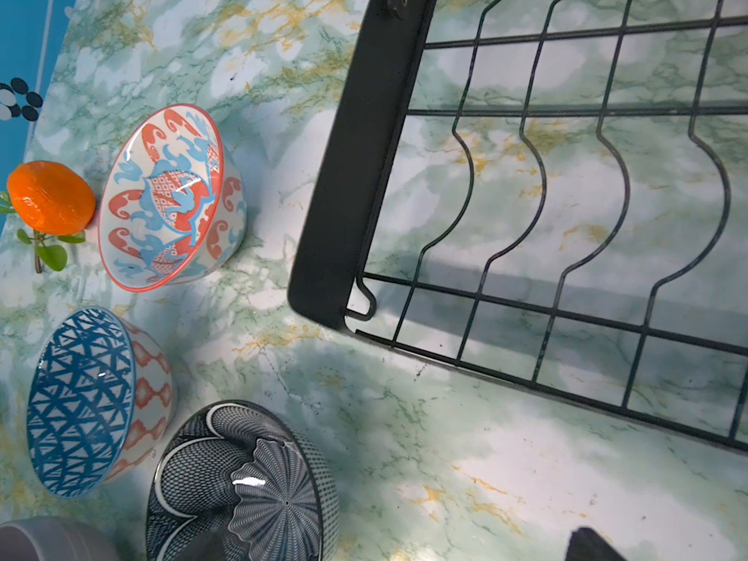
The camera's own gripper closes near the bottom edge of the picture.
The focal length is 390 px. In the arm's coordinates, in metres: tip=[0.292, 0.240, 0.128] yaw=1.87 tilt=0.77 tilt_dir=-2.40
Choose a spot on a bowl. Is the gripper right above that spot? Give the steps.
Bowl: pixel (103, 388)
Going straight down, the gripper lands at: (474, 485)
Gap right in the image ≈ -0.275 m
Gap up in the image ≈ 0.049 m
Image right, in the arm's axes = (cos(yaw), sin(yaw)) = (cos(1.87), sin(1.87)) = (-0.295, 0.956)
Image up, in the arm's axes = (-sin(yaw), cos(yaw)) = (-0.956, -0.295)
Move = gap right × image right + gap up × image up = -0.275 × (-0.295, 0.956) + 0.049 × (-0.956, -0.295) = (0.034, -0.277) m
Target = tip + move = (0.292, 0.240) + (0.034, -0.277) = (0.326, -0.037) m
Length of the move = √(0.034² + (-0.277)²) = 0.279 m
Lined up (within 0.02 m)? 0.279 ≥ 0.02, so no
